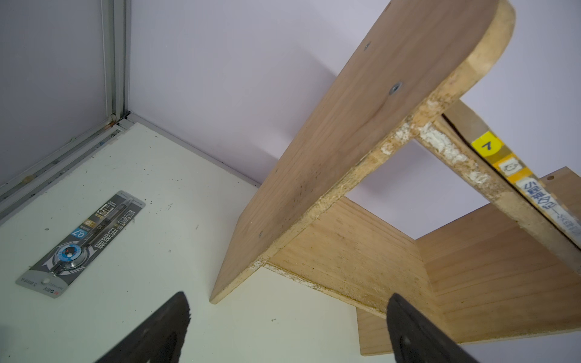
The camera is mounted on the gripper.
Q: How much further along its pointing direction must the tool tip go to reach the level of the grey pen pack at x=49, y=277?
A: 14.6 cm
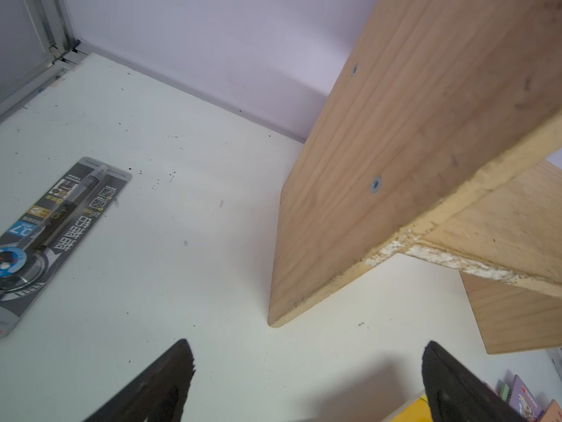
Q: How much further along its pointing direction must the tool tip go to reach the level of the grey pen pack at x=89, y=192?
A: 19.1 cm
